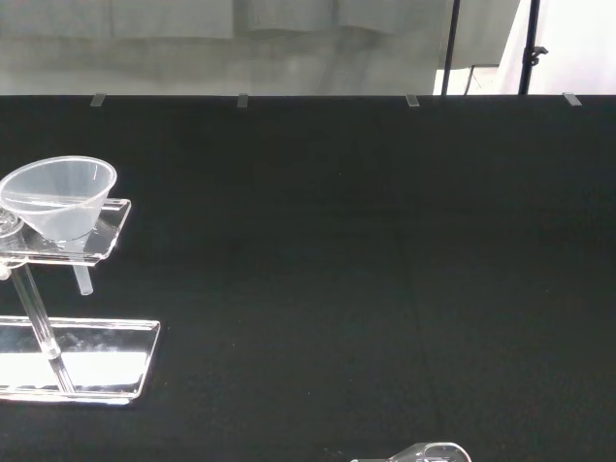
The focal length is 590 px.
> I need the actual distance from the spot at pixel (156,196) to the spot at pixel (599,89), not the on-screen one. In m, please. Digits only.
0.94
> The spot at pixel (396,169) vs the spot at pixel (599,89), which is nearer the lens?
spot at pixel (396,169)
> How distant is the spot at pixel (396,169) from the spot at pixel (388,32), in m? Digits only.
0.52
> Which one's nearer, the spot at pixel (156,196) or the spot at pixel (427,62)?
spot at pixel (156,196)
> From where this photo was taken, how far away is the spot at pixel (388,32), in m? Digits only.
1.28
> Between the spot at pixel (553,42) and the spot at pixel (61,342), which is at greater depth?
spot at pixel (553,42)
